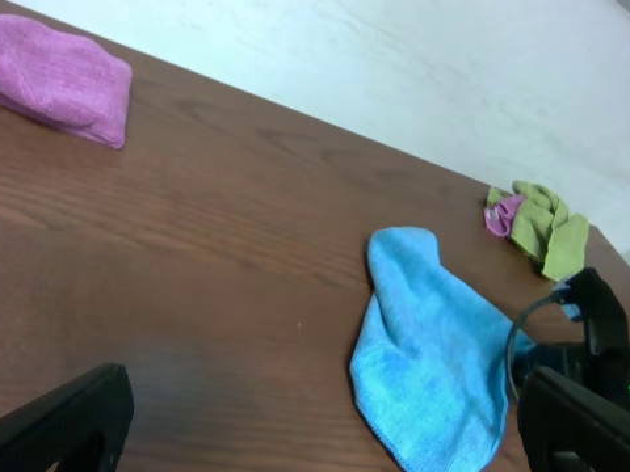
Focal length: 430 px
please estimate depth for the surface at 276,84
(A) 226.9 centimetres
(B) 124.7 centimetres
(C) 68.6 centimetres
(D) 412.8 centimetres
(C) 68.6 centimetres
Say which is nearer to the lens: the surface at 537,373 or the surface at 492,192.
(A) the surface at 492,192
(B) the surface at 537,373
(B) the surface at 537,373
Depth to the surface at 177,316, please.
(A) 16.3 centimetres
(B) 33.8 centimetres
(B) 33.8 centimetres
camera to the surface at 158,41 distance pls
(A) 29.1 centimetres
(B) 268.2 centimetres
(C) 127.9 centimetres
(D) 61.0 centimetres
(D) 61.0 centimetres
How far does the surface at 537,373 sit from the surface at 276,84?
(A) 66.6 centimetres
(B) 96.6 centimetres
(A) 66.6 centimetres
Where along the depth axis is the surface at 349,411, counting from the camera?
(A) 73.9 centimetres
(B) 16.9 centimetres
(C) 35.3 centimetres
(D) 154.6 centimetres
(C) 35.3 centimetres
